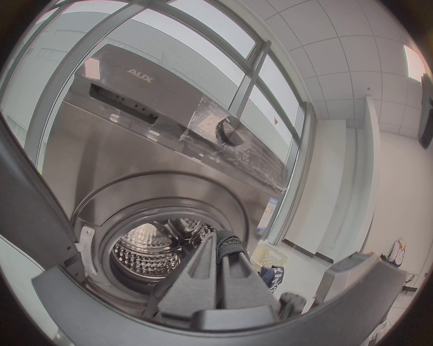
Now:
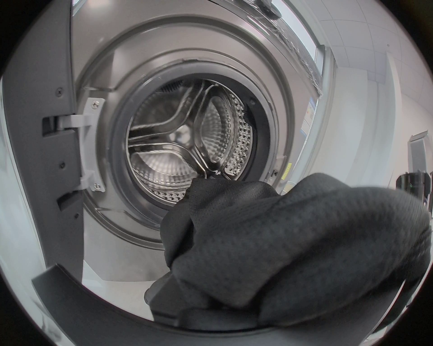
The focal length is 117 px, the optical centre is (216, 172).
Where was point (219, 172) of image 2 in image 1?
[191, 242]
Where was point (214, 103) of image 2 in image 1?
hidden
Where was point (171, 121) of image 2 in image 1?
hidden
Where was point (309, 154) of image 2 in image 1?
[289, 209]
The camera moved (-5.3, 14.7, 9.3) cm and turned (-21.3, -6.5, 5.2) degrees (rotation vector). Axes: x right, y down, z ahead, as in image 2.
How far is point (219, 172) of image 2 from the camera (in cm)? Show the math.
Same point in image 1: (191, 242)
Lens distortion: too large to triangulate
Depth ≈ 58.3 cm
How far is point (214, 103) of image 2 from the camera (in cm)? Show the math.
Same point in image 1: hidden, so can't triangulate
Depth ≈ 44.5 cm
